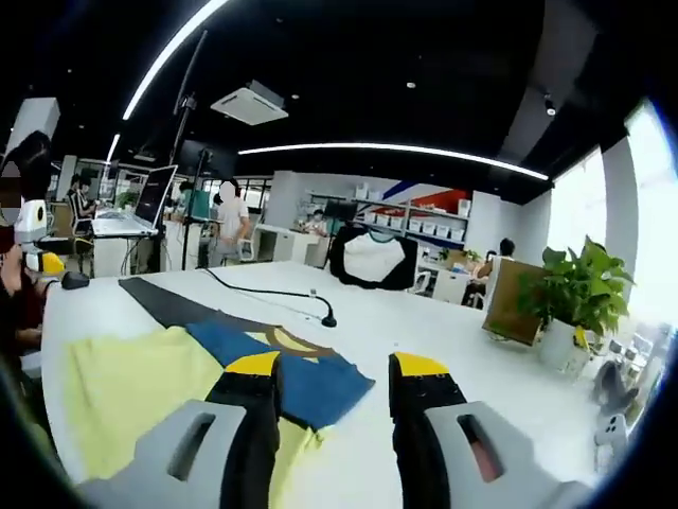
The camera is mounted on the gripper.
**Quick one: depth of point (x=475, y=310)? Roughly is fine. Tell me briefly.**
Around 34 in.

**What's the camera depth reading for point (x=157, y=286)? Roughly is fine. Tell me briefly.**
Its depth is about 18 in.

**Distance of point (x=227, y=298) from the lens? Roughly is fine. Tell me briefly.**
Roughly 21 in.

**How much farther off is point (x=452, y=265) than point (x=161, y=363)? Roughly is fine. Tell me briefly.**
It's 96 in deeper.

**Point (x=186, y=150) is less than 100 in from camera, true? Write 1 for yes and 0 for no.**
1

**what is distance of point (x=231, y=221) to the camera
Roughly is fine. Tell me briefly.**
Its depth is about 91 in.

**How far would I have to move to get from point (x=231, y=221) to point (x=475, y=310) in a straight line? Roughly is fine. Tell me briefly.**
I'd say 95 in.

